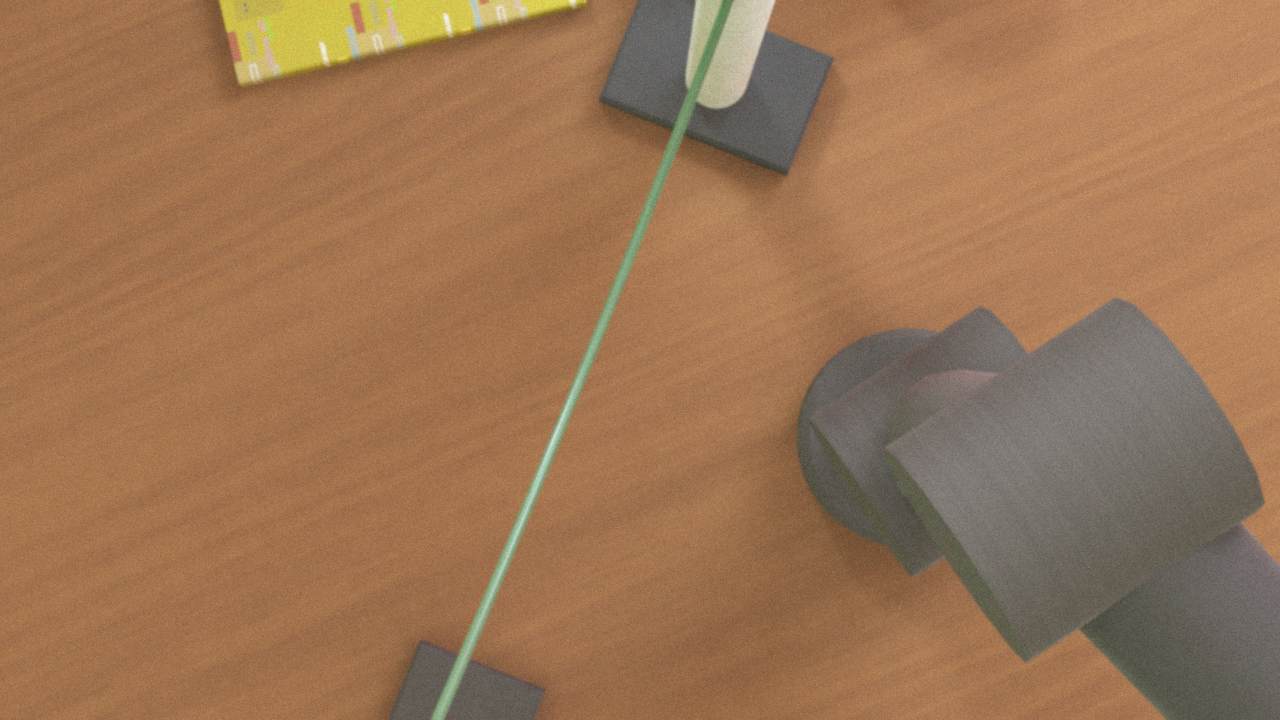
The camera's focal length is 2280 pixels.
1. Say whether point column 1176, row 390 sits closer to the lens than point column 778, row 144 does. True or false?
True
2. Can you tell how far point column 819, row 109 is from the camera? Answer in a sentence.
Measured from the camera, point column 819, row 109 is 109.8 centimeters away.
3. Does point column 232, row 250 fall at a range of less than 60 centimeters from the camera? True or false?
False
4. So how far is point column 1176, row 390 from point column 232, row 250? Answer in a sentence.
The segment joining point column 1176, row 390 and point column 232, row 250 has a length of 56.3 centimeters.
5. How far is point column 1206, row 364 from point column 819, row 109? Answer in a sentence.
The distance of point column 1206, row 364 from point column 819, row 109 is about 22.3 centimeters.
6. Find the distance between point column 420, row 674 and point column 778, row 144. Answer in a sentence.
The distance separating point column 420, row 674 and point column 778, row 144 is roughly 30.3 centimeters.
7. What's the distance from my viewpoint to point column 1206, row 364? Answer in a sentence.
The camera sees point column 1206, row 364 at a depth of 109.5 centimeters.
